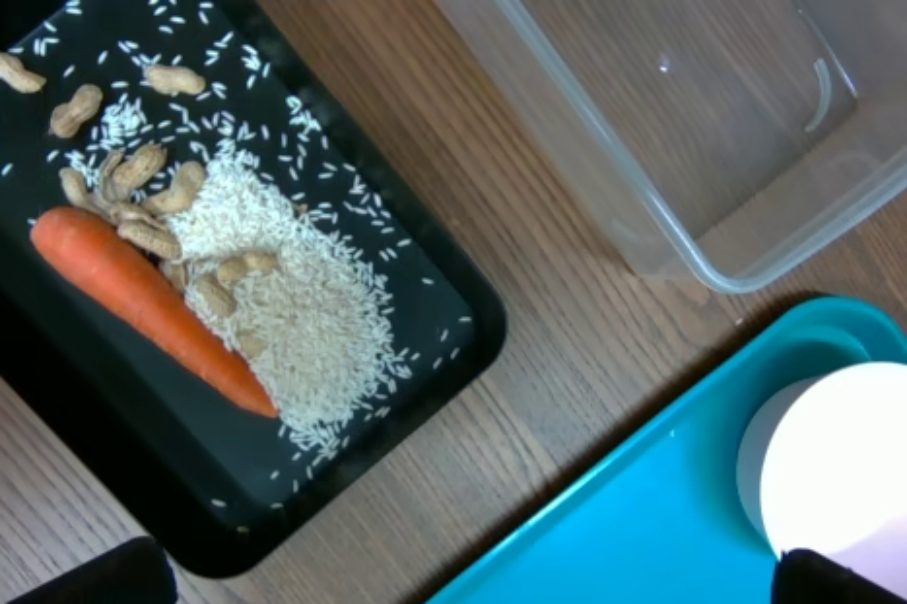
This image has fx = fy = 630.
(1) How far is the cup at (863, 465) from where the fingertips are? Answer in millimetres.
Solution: 316 mm.
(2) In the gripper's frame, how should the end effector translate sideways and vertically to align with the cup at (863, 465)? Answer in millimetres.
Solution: 207 mm to the right; 129 mm down.
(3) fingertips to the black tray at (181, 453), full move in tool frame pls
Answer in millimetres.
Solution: 145 mm to the left; 111 mm down; 186 mm forward.
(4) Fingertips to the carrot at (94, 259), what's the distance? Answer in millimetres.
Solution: 261 mm.
